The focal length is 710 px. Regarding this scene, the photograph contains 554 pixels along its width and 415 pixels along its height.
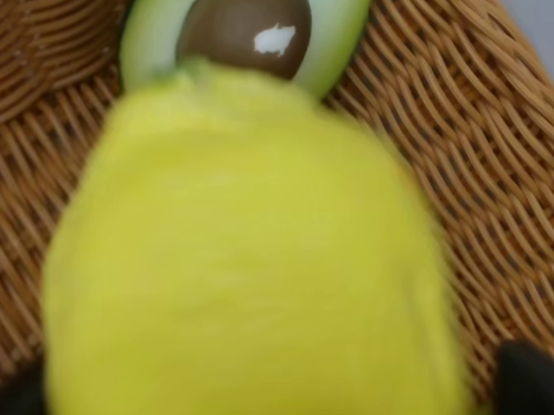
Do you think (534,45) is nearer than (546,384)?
No

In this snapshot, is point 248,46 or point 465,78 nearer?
point 248,46

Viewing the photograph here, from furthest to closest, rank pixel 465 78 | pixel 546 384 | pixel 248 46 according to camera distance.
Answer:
1. pixel 465 78
2. pixel 248 46
3. pixel 546 384

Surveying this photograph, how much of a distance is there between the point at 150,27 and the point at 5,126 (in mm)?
50

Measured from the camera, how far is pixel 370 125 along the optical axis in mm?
252

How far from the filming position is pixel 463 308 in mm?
254

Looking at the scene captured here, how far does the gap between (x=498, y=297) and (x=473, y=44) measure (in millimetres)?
87

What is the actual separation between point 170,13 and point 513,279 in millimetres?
144

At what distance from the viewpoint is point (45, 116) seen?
210 millimetres

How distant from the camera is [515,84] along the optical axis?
22.4 centimetres

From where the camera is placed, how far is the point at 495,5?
0.230 metres

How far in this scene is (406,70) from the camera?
0.795ft

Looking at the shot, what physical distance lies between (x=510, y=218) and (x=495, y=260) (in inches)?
0.64

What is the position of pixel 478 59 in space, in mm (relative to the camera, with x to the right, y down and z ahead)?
(64, -47, 227)

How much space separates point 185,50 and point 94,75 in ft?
0.118

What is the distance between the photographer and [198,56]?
0.651 feet

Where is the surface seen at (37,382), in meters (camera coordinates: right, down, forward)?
(-0.034, 0.025, 0.102)

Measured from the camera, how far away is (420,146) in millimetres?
246

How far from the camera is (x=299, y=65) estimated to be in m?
0.205

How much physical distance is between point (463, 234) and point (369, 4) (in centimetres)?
8.5

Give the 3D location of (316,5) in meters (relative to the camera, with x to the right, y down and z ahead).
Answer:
(0.011, -0.058, 0.204)

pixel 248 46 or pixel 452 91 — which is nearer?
pixel 248 46

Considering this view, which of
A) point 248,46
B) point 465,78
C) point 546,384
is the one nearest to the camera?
point 546,384
